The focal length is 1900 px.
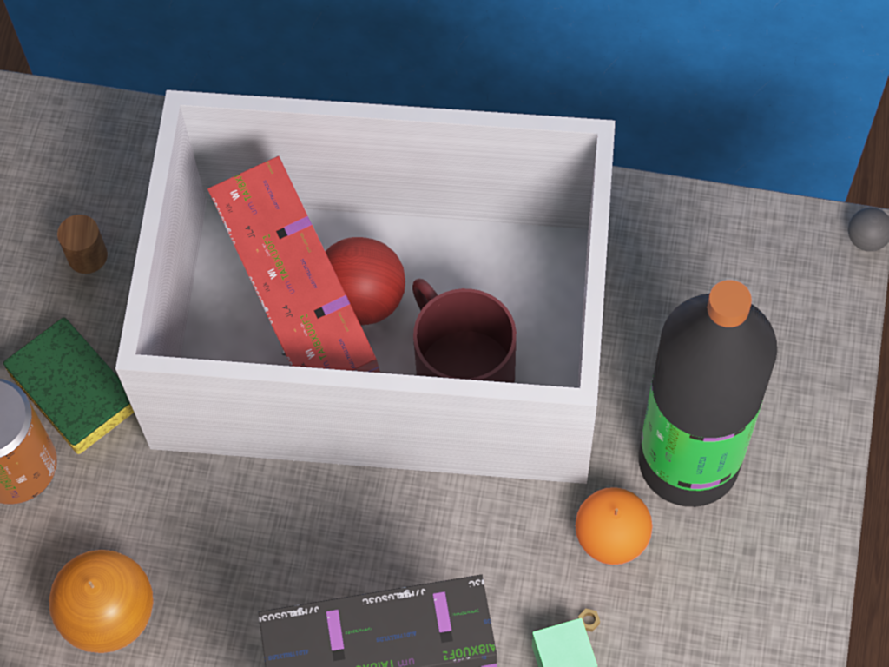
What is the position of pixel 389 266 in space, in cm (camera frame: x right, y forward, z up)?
(-4.8, 164.3, 5.8)

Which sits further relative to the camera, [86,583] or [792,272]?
[792,272]

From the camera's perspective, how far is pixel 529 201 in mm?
1696

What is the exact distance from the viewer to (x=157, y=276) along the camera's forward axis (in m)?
1.565

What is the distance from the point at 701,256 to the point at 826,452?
215 millimetres

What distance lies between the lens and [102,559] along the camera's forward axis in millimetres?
1536

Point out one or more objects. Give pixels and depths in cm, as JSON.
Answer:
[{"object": "nut", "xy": [594, 616], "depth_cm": 157.3}, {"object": "sponge", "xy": [70, 385], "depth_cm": 165.2}]

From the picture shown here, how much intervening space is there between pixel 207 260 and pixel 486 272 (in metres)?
0.255

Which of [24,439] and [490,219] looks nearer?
[24,439]

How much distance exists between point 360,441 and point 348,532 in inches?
3.29

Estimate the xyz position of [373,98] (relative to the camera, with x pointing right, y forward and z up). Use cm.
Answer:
(-8.7, 233.8, 28.9)

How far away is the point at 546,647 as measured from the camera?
1527mm

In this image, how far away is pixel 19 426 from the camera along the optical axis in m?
1.545

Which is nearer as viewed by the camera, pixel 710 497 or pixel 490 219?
pixel 710 497

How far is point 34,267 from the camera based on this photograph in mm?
1732

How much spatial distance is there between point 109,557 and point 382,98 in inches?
37.11

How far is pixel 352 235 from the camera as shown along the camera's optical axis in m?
1.735

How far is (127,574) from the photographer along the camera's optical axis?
5.028 feet
